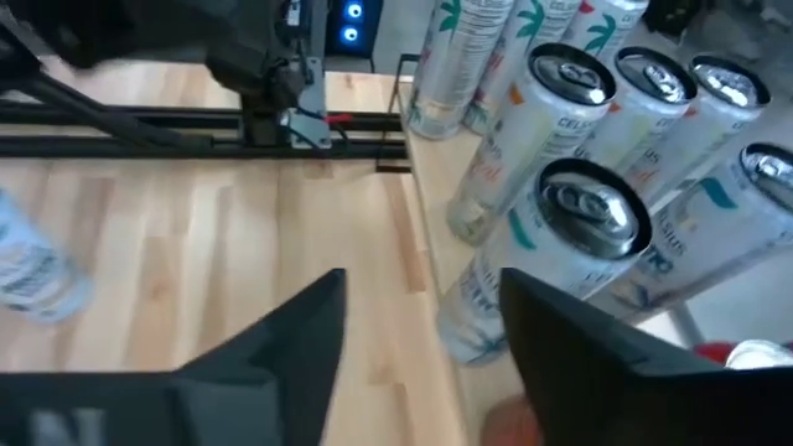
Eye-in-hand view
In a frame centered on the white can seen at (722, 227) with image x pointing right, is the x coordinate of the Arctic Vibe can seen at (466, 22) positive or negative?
negative
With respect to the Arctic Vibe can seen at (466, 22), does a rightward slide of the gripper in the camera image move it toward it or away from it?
toward it
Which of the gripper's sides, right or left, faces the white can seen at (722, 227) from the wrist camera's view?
right
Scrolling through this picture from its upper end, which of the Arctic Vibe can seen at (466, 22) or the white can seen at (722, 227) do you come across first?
the Arctic Vibe can
